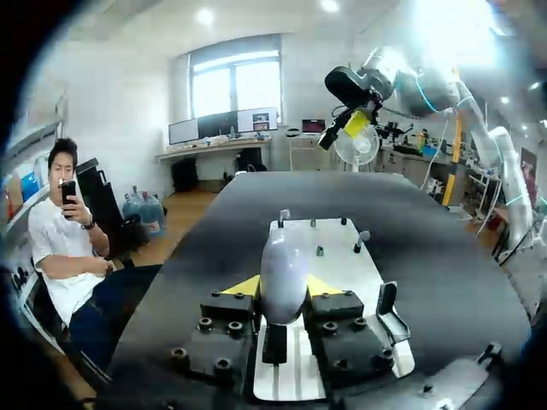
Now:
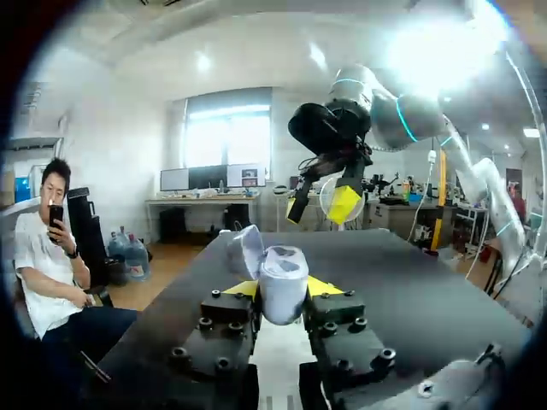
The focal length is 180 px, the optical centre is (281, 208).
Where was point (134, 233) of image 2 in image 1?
[147, 190]
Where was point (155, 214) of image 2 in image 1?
[167, 167]
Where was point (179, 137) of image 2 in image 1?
[185, 90]
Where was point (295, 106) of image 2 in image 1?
[305, 51]
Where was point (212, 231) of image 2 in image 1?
[225, 179]
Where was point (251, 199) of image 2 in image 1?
[263, 142]
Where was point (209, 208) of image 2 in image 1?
[221, 154]
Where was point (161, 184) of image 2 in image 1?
[171, 138]
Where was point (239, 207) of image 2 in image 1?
[252, 150]
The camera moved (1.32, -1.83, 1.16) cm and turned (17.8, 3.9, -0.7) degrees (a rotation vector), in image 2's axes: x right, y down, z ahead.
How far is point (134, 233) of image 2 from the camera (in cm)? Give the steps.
In image 1: (147, 190)
Lens distortion: too large to triangulate
Estimated depth ≈ 188.3 cm
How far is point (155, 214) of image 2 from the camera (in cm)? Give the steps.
In image 1: (167, 167)
Lens distortion: too large to triangulate
Estimated depth ≈ 239.0 cm
